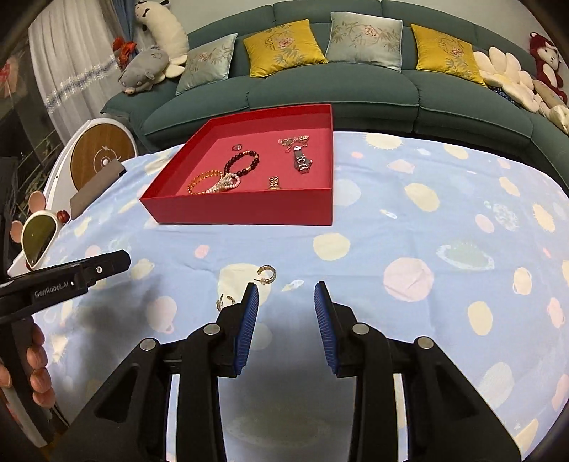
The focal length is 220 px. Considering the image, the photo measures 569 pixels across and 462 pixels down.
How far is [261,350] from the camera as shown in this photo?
5.96 inches

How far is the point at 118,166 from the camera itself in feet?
1.517

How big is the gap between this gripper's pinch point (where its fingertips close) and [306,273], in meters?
0.063

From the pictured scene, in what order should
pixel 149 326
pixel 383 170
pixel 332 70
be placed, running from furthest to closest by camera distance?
pixel 332 70 > pixel 383 170 > pixel 149 326

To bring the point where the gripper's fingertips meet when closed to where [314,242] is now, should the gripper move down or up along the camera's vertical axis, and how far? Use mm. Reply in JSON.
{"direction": "up", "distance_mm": 24}

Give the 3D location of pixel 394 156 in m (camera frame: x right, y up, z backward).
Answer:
(0.161, 0.109, -0.280)

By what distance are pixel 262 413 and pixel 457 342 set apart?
6.33 inches

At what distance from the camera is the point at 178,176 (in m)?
0.311

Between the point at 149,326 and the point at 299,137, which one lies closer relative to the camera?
the point at 149,326

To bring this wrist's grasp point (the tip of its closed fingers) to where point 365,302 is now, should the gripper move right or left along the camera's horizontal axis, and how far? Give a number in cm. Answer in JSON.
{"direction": "right", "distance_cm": 6.4}

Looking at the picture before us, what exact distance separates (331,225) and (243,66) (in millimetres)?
1333

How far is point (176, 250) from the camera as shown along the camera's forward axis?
237 millimetres

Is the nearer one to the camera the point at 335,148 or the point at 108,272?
the point at 108,272

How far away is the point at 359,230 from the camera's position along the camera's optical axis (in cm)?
20.9

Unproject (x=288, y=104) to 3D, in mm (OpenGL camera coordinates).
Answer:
(16, 497, -764)

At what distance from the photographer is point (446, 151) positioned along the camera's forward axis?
0.895 ft

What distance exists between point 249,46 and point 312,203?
4.338 ft

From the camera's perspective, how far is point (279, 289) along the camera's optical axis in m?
0.184

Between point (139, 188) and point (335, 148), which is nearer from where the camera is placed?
point (335, 148)

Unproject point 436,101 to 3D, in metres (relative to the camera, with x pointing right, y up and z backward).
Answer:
(0.581, 0.493, -0.578)

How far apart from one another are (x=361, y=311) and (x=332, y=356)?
0.101 m

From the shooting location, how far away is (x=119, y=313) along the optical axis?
188 mm

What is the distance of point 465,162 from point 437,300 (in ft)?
0.833

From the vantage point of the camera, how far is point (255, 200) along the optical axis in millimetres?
209

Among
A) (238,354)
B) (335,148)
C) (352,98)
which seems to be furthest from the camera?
(352,98)

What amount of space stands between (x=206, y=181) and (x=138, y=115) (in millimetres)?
1162

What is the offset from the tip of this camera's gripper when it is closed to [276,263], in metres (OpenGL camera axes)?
(-0.009, 0.006, -0.073)
